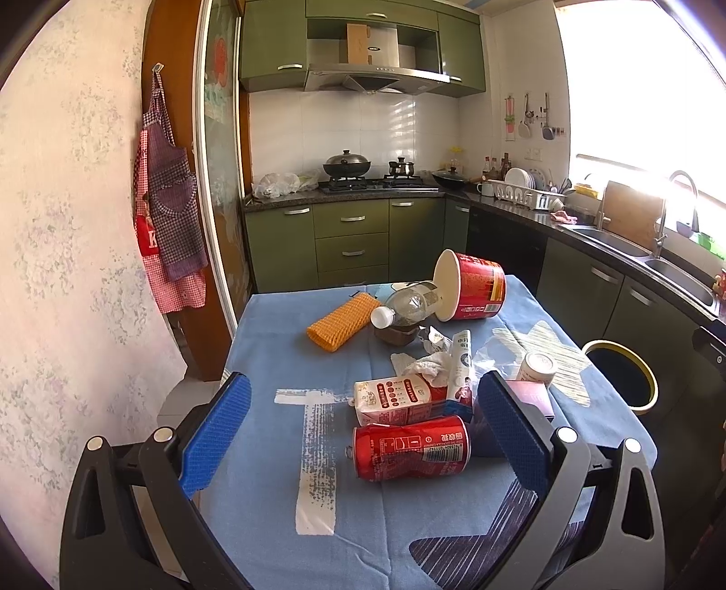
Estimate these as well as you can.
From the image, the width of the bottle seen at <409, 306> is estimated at 2.5 in.
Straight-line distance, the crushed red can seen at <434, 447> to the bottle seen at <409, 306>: 10.3 in.
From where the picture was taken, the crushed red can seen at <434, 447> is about 8.8 in away.
